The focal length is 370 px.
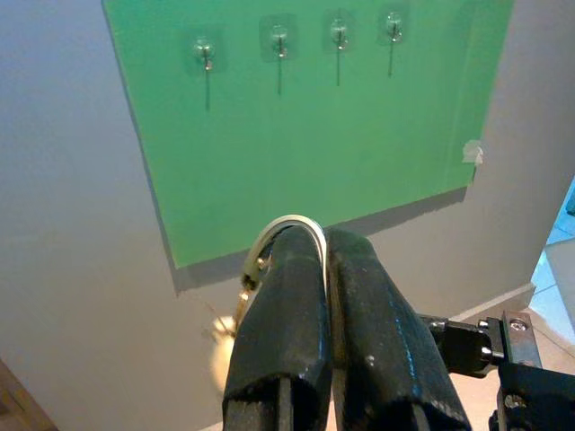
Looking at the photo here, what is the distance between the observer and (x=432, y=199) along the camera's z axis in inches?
28.60

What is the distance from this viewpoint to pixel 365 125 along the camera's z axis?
56.6cm

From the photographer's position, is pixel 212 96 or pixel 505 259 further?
pixel 505 259

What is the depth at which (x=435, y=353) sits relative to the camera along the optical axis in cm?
6.2

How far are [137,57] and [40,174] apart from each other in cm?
18.1

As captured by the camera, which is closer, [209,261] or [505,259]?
[209,261]

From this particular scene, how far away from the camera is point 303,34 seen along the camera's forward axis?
0.466m

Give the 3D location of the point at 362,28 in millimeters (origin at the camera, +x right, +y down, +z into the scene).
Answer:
(103, -262, 493)

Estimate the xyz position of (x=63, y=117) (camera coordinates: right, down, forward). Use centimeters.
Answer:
(-25.3, -11.7, 41.3)

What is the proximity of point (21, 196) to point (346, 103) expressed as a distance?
440 mm

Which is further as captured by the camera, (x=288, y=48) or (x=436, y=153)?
(x=436, y=153)

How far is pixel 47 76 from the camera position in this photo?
15.27 inches

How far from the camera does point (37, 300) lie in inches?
20.05

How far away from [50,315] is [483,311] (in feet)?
3.311

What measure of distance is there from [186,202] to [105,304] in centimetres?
20.7

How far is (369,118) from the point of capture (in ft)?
1.850

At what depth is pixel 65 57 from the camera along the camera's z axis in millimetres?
385
